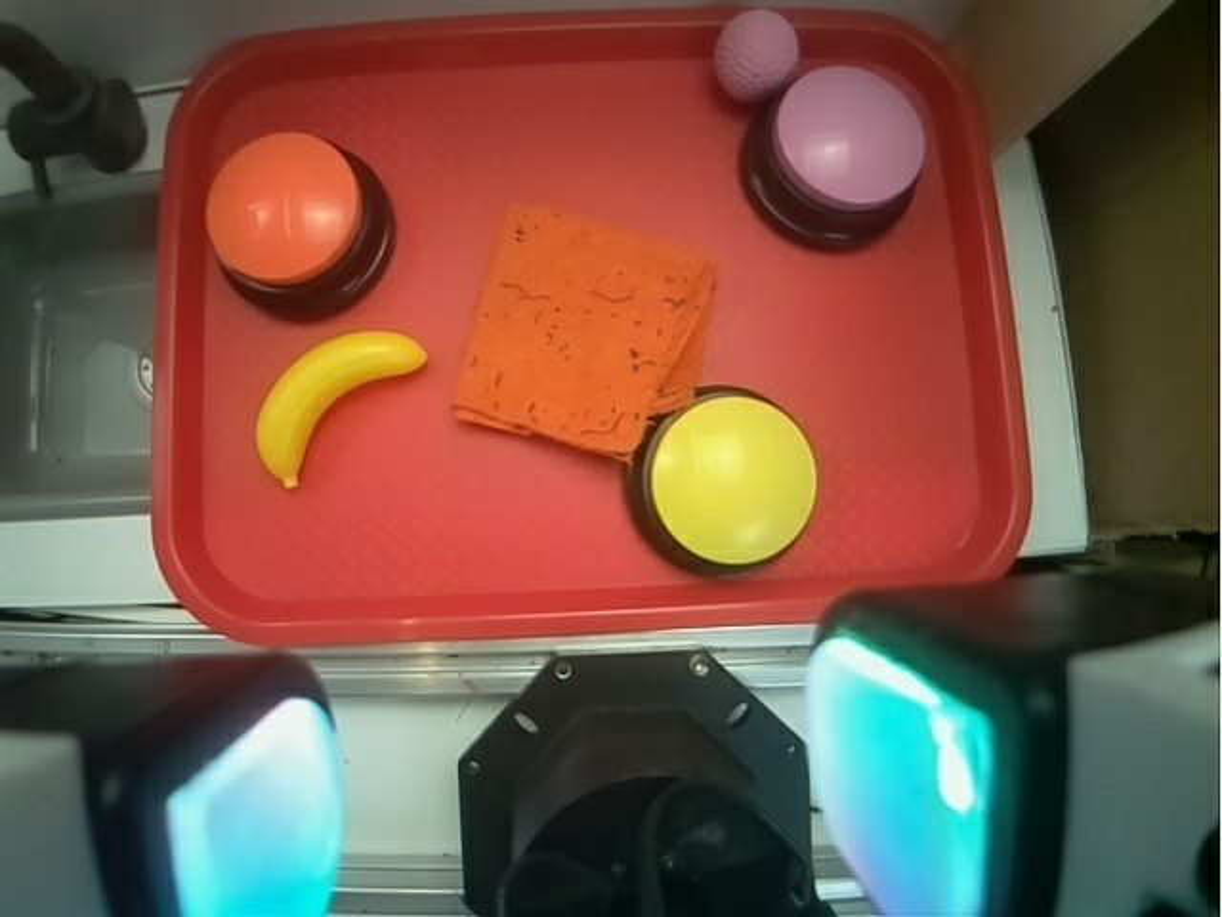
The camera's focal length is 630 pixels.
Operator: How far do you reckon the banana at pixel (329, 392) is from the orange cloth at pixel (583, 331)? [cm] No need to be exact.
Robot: 12 cm.
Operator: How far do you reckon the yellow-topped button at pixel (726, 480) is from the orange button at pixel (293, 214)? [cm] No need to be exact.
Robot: 23 cm.
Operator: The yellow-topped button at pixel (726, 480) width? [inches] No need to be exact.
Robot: 3 in.
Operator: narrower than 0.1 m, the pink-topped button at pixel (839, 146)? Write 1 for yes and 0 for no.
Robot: 1
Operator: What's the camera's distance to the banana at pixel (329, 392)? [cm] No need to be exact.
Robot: 29 cm.
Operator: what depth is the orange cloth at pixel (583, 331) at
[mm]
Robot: 289 mm.
